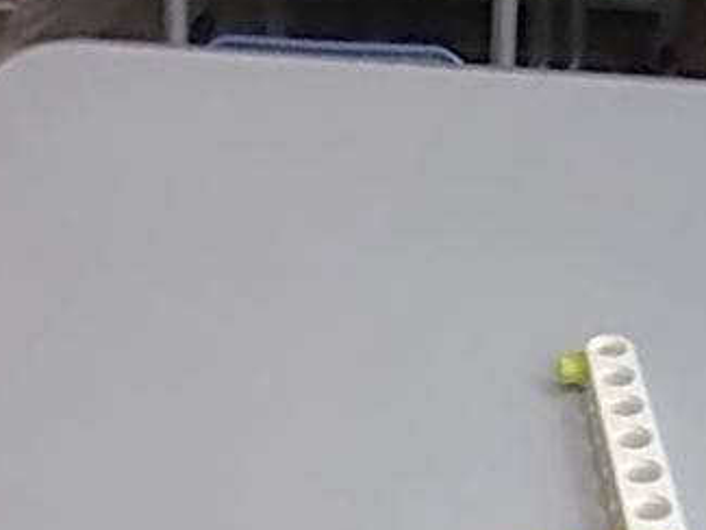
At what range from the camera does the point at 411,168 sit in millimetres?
433

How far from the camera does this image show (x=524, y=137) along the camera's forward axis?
1.421 feet

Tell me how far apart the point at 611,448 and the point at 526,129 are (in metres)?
0.188

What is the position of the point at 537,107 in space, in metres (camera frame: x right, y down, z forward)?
(0.057, -0.048, 0.439)

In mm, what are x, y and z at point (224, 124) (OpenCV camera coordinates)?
(-40, -44, 451)

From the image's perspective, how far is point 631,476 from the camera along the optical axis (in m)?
0.254

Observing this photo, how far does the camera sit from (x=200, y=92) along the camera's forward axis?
17.93 inches

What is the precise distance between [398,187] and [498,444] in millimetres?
82

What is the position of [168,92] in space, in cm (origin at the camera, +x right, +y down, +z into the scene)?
(-5.8, -5.5, 45.8)

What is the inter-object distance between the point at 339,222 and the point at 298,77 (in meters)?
0.049

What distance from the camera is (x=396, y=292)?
16.90 inches

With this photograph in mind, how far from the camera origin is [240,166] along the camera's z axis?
446mm

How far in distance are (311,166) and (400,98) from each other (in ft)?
0.112

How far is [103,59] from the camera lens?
46.2 centimetres

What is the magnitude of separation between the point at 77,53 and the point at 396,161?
111 millimetres

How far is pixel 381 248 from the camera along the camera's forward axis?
43.3cm

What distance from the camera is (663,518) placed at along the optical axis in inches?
9.65
